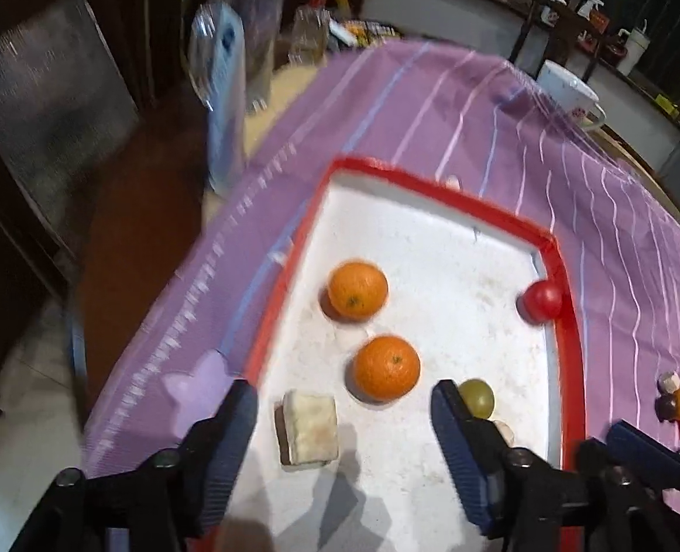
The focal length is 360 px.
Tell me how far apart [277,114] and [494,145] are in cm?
24.6

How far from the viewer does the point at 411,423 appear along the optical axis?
0.19 meters

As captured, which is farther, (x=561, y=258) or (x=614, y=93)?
(x=614, y=93)

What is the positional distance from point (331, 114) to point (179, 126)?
0.17m

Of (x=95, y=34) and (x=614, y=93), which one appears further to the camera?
(x=614, y=93)

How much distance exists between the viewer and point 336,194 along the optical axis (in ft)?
0.90

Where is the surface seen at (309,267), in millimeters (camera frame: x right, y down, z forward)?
(-20, -6, 233)

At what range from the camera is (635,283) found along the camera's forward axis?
0.32 m

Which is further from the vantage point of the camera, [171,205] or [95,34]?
[95,34]

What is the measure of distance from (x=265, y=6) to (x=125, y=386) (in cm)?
35.8

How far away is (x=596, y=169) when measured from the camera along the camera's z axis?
1.468ft

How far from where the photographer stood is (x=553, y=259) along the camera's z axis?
26.3 centimetres

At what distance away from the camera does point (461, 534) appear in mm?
155

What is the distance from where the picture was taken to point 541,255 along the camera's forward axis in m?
0.28

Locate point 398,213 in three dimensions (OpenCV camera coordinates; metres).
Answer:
(0.046, -0.050, 0.279)

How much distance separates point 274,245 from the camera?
24.3 centimetres

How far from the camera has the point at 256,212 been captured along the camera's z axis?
0.832ft

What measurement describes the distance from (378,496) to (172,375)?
13.9 centimetres

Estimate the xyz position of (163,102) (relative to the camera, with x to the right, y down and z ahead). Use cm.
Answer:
(-21.8, -21.8, 36.9)

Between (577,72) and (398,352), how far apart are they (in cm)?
168.8

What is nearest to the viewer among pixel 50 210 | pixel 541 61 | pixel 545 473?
pixel 545 473

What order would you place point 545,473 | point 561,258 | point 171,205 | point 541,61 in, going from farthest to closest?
1. point 541,61
2. point 171,205
3. point 561,258
4. point 545,473

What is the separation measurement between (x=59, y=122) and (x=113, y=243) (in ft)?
0.86
